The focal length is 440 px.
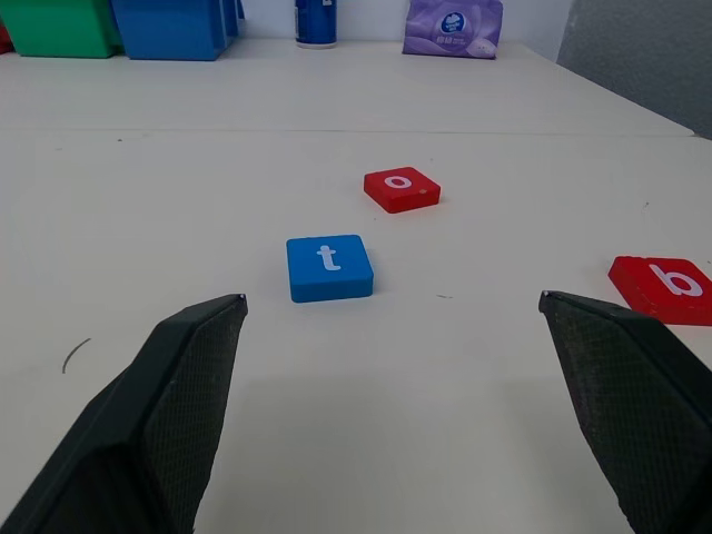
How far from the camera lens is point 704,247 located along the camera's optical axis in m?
0.206

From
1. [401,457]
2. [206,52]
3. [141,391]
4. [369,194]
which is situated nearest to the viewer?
[141,391]

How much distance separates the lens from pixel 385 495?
0.102 m

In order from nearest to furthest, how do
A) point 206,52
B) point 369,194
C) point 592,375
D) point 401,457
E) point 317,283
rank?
point 592,375 < point 401,457 < point 317,283 < point 369,194 < point 206,52

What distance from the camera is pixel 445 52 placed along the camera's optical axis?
0.573 m

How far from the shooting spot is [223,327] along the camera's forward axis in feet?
0.285

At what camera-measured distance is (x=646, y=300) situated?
0.158 m

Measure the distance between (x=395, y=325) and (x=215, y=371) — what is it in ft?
0.266

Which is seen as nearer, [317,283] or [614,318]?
[614,318]

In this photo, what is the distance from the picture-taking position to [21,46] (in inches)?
19.98

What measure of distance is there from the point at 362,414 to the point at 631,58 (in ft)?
2.359

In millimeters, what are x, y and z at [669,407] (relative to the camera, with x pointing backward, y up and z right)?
(-63, -21, 47)

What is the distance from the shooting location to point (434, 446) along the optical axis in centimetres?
11.3

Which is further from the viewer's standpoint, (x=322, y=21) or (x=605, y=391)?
(x=322, y=21)

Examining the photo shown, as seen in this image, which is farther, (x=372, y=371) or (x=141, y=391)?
(x=372, y=371)

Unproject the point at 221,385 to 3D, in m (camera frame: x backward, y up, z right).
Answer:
(-0.084, -0.023, -0.025)

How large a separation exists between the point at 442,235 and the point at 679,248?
0.113 m

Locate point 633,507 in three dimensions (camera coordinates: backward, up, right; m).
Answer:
(-0.070, -0.039, 0.046)

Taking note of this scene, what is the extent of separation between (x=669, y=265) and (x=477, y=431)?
119mm

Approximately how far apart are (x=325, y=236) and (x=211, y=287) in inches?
2.24

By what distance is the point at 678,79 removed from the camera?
557 mm

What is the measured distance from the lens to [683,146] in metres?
0.325

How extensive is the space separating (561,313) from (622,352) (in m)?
0.023
